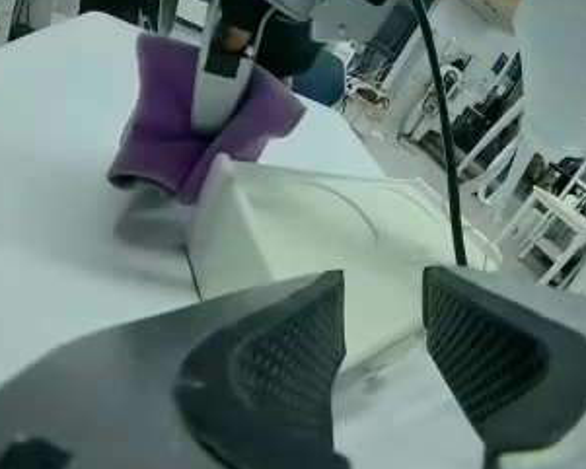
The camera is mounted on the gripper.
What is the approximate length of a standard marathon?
A standard marathon is approximately 42.2 kilometres long.
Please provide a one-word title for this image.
Robotics
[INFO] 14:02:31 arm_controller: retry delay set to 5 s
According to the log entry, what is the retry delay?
5 s
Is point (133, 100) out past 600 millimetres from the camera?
No.
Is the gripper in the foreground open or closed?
The gripper is open, with a visible gap between its two jaws.
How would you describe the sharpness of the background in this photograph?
Somewhat soft and blurry
